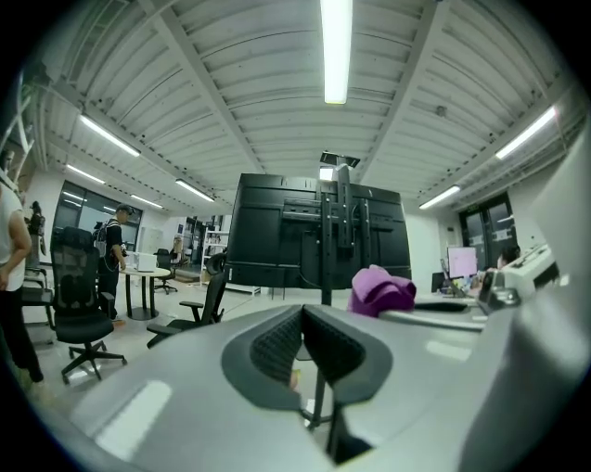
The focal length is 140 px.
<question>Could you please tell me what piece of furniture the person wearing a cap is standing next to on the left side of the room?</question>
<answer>A round table</answer>
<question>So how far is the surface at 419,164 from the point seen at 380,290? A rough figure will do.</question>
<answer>Roughly 10 ft</answer>
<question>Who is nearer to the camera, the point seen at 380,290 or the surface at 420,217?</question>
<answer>The point seen at 380,290</answer>
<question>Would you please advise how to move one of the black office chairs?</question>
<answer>Roll it gently on its wheels.</answer>
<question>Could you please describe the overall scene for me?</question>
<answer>This is a wide, fisheye view of a bright indoor workspace with a ribbed white ceiling and long strip lights. There are black office chairs, a round table and desks, and a few people are around the room. Part of the gripper is visible in the foreground.</answer>
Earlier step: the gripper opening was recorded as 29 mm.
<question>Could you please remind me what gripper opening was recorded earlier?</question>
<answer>The gripper opening was recorded as 29 mm.</answer>
